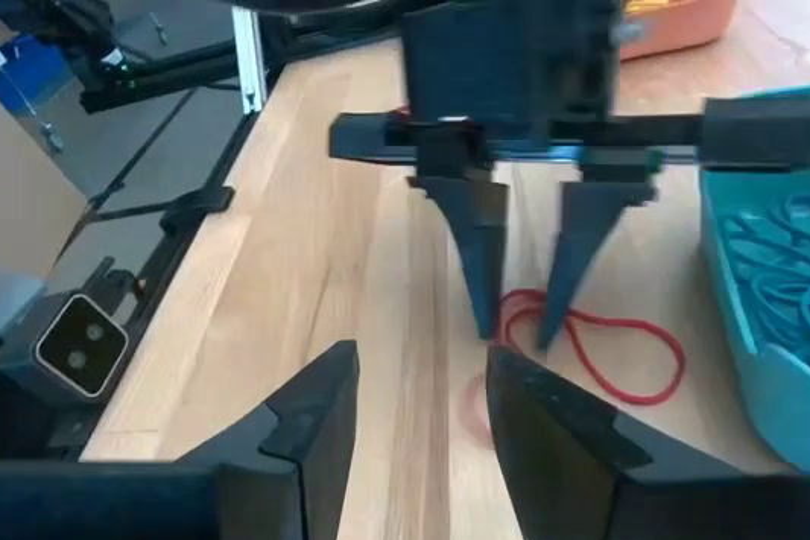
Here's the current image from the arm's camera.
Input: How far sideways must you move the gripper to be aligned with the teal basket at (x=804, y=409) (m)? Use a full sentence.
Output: Relative to the jaws, the side-to-side position of the teal basket at (x=804, y=409) is 0.110 m to the right.
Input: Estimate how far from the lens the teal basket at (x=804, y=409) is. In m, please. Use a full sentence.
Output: The distance between the lens and the teal basket at (x=804, y=409) is 0.137 m.
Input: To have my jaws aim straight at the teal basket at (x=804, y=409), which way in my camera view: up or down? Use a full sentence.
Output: Per the wrist feed, pointing the jaws at the teal basket at (x=804, y=409) needs a move down.
